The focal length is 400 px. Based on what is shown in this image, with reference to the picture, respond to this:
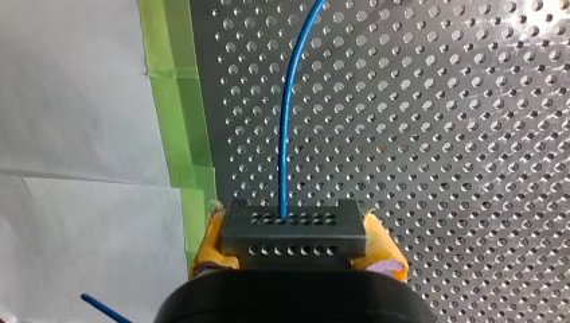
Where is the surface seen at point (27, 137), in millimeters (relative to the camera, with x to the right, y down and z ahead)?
(-290, -39, 455)

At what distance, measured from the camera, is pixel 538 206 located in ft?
1.279

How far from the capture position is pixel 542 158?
37.3 centimetres

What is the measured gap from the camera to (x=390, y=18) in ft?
1.143

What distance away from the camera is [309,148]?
1.318 ft

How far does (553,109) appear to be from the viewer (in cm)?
35.6

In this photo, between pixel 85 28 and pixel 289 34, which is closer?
pixel 289 34

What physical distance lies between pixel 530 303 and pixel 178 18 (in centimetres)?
45.8

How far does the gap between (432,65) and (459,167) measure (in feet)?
0.331

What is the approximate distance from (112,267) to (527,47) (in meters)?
0.504

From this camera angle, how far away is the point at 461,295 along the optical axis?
43.8 cm

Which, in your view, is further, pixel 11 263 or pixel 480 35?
pixel 11 263

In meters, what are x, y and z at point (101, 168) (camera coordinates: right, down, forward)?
(-0.205, -0.004, 0.450)

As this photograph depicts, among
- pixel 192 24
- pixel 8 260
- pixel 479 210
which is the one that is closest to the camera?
pixel 192 24

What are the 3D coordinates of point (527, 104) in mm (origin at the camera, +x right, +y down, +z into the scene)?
(212, -60, 358)

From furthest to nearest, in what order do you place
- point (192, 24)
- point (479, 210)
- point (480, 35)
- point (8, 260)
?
1. point (8, 260)
2. point (479, 210)
3. point (192, 24)
4. point (480, 35)

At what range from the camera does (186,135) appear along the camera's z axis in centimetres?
41.6

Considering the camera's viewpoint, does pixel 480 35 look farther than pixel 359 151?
No

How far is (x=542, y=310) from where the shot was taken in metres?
0.431

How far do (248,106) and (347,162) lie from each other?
112mm

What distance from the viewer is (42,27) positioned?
399 mm

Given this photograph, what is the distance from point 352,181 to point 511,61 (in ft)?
0.569

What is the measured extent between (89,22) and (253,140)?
19.2 centimetres
